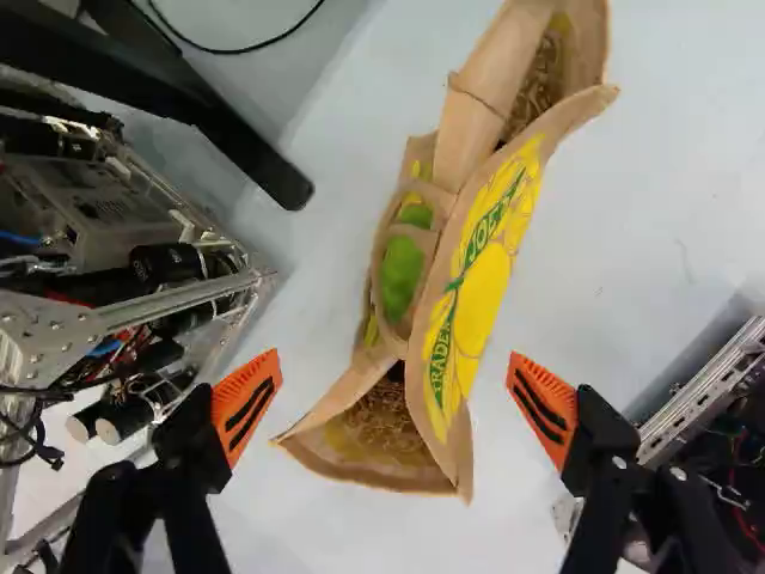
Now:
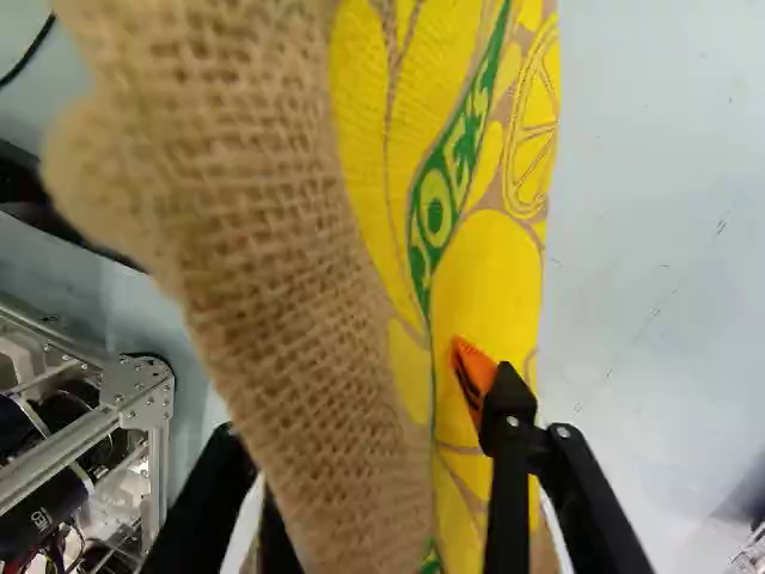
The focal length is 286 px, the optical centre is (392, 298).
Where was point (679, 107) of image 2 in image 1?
[593, 222]
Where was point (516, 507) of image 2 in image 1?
on the gripper
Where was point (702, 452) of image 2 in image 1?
hidden
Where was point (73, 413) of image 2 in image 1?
[221, 270]
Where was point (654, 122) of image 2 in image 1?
[579, 225]
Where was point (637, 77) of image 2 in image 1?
[577, 201]
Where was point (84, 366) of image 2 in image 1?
[232, 246]
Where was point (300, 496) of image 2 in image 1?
moved
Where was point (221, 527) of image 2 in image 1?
on the gripper
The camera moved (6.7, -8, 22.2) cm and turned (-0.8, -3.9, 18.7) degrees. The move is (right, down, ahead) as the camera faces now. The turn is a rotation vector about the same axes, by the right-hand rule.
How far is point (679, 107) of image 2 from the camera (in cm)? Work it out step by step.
Same point in image 1: (593, 222)
Lens distortion: too large to triangulate
Estimated depth ≈ 23.4 cm
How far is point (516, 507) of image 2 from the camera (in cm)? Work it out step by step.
Same point in image 1: it moves with the camera, so can't triangulate
Estimated depth ≈ 9.0 cm
